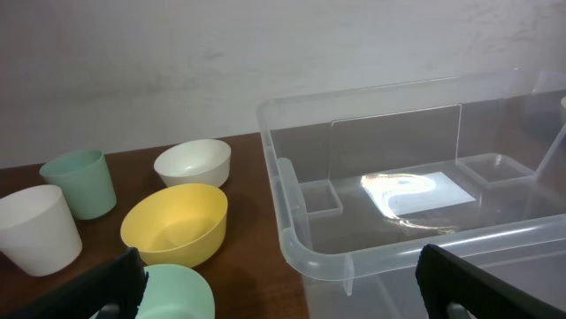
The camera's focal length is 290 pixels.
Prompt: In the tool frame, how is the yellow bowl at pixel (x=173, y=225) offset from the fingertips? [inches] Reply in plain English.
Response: Move the gripper 5.7 inches to the left, 6.6 inches down and 8.9 inches forward.

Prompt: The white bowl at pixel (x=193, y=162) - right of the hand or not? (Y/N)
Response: N

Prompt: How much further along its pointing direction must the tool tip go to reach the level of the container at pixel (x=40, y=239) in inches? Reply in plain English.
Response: Something like 6.4 inches.

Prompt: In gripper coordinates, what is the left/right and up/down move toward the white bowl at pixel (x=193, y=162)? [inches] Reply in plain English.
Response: Aligning the claw with the white bowl at pixel (x=193, y=162) in the gripper's frame takes 6.2 inches to the left and 5.9 inches down.

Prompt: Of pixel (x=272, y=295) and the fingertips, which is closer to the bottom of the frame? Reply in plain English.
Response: Pixel (x=272, y=295) is closer to the bottom edge than the fingertips.

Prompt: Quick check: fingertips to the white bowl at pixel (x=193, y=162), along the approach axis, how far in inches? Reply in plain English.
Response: 14.8 inches forward.

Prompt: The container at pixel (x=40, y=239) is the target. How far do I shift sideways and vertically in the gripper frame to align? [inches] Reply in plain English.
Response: In the tool frame, pointing the fingers straight at the container at pixel (x=40, y=239) calls for a shift of 10.2 inches to the left and 5.4 inches down.

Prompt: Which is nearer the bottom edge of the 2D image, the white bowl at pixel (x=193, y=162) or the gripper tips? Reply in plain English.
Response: The gripper tips are closer to the bottom edge than the white bowl at pixel (x=193, y=162).

